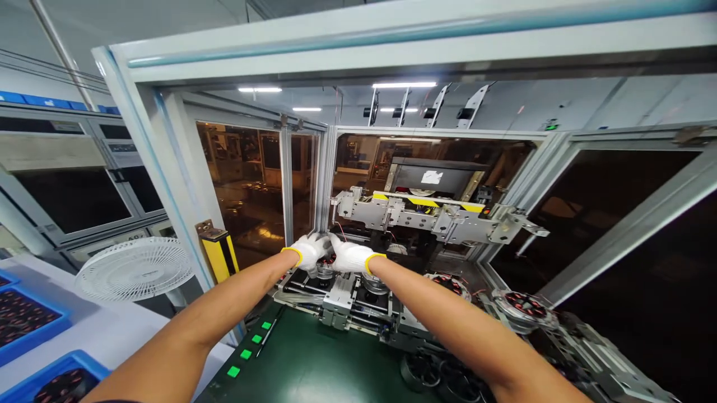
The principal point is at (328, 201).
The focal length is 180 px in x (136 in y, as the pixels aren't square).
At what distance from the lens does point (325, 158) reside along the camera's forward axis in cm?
95.3

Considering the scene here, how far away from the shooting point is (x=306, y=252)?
0.415 meters

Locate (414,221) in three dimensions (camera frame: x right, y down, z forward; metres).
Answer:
(0.288, 0.091, 0.589)

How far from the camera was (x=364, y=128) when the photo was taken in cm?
90.4

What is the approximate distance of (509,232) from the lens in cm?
50.0

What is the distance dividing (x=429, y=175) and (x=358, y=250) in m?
0.380

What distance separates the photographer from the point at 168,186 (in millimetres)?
267

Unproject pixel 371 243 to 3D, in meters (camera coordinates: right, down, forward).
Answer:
(0.175, 0.227, 0.715)

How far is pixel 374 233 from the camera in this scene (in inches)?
27.67

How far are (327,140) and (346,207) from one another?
52.9 cm

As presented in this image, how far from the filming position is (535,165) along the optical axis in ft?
2.405

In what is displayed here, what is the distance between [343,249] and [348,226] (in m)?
0.643

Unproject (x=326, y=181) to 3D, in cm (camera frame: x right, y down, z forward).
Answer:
(-1.2, -15.8, 104.1)

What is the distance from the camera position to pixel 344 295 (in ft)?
1.286

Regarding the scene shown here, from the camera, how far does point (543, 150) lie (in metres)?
0.698

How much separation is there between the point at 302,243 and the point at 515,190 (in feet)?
3.378
